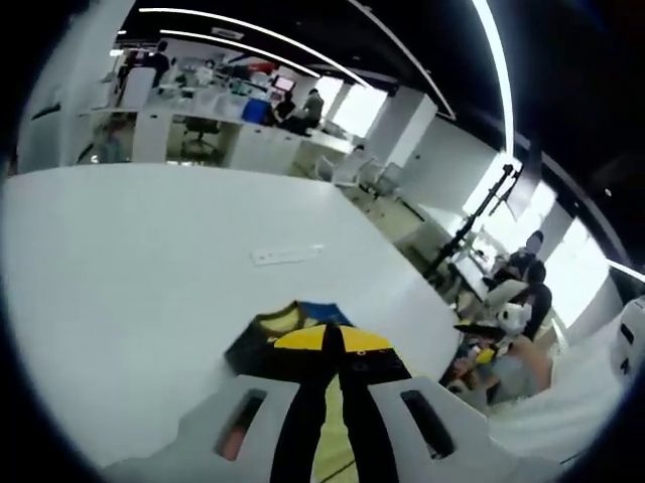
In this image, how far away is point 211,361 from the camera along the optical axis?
305mm

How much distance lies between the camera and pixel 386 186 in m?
3.67

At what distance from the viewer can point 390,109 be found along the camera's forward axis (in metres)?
3.98

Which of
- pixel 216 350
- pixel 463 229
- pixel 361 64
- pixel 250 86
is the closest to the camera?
pixel 216 350

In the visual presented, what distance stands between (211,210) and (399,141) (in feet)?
13.83

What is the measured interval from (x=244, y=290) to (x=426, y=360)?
57.3 centimetres

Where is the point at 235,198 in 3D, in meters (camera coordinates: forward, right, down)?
(0.760, -0.371, -0.147)

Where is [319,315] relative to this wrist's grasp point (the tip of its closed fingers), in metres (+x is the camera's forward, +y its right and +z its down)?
(0.398, -0.026, 0.152)

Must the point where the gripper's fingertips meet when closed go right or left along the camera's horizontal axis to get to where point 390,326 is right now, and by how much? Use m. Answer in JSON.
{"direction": "right", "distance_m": 0.187}

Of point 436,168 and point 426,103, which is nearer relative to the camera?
point 426,103

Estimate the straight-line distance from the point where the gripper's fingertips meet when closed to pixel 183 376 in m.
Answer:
0.35

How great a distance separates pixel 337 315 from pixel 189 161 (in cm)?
291.1

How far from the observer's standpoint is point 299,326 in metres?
0.47

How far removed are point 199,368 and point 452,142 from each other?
5.53 meters

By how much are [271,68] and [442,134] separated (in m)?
6.17

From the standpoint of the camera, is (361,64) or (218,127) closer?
(218,127)

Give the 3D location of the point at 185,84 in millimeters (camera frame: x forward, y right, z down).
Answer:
(2998, -3255, -3423)

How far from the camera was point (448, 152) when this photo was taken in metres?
4.21

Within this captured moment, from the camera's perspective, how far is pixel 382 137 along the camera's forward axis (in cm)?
419.6

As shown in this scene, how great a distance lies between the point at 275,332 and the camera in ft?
1.40

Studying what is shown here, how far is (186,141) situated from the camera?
2.34m

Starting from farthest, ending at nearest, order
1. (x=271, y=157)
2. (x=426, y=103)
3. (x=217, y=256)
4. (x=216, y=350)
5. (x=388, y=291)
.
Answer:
(x=426, y=103)
(x=271, y=157)
(x=388, y=291)
(x=217, y=256)
(x=216, y=350)

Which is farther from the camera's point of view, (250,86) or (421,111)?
(250,86)

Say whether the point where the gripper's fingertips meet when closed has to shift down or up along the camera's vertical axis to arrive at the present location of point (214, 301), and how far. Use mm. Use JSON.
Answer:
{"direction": "down", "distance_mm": 95}

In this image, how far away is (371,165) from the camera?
3587 millimetres

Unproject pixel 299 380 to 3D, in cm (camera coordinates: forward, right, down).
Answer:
(6.1, -1.1, 5.0)

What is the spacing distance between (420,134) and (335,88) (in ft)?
13.03
